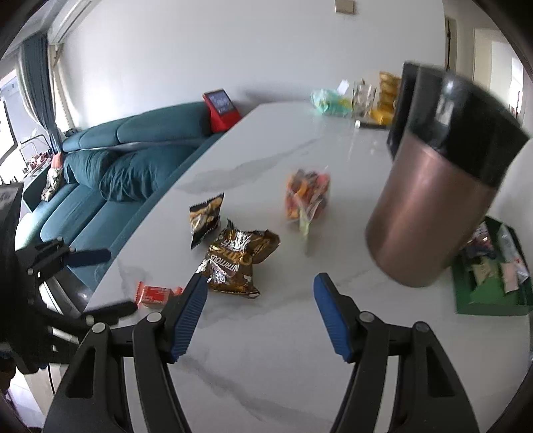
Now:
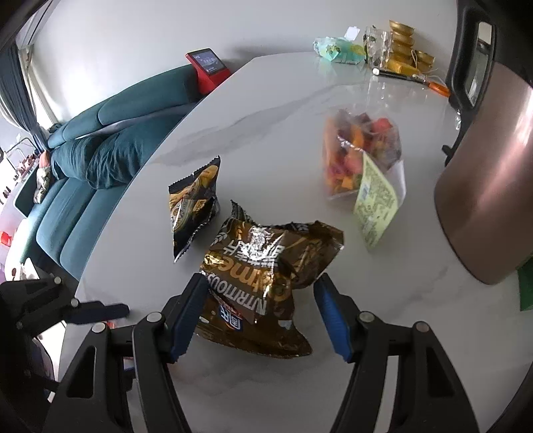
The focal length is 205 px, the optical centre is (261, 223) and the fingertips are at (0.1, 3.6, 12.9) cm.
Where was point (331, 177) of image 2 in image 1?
[287, 210]
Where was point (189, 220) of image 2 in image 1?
[203, 226]
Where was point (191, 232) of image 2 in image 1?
[204, 232]
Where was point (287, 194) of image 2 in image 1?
[262, 218]
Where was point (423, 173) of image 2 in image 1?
[363, 209]
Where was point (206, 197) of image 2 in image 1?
[214, 215]
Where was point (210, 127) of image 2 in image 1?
[218, 169]
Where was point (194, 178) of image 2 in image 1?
[207, 204]
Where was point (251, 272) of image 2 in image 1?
[234, 254]
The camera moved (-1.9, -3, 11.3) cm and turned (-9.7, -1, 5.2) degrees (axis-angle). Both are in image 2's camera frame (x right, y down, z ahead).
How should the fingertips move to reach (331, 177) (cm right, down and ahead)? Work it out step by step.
Match in image 1: (287, 210)
Lens distortion: too large to triangulate
Depth: about 15.0 cm
Right of the camera: about 5.4 cm
Down from the camera: about -3.6 cm
Offset = (right, down, depth) - fingertips = (5.4, -3.6, 15.0) - (0.1, 3.6, 12.9) = (5.3, -7.2, 2.1) cm
Between the fingers? no
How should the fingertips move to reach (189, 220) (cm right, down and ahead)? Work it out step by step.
Match in image 1: (203, 226)
Lens distortion: small
Corrected for the turn = (203, 226) rotated by (9.7, 1, -5.2) degrees = (205, 196)
Shift in y = 196 - 220 = -24 px
Pixels from centre = 196 - 223 = -27 px
Depth = (focal length * move down - pixels from centre * move ahead) / shift = (205 * (-3) - (-27) * 11.3) / (-24) = (-615 - (-305.1)) / (-24) = -309.9 / (-24) = 12.9 cm
Right of the camera: about -4.8 cm
Down from the camera: about -0.2 cm
Offset = (right, down, depth) - fingertips = (-4.8, -0.2, 12.9) - (0.1, 3.6, 12.9) = (-4.9, -3.8, 0.0) cm
Between the fingers? no
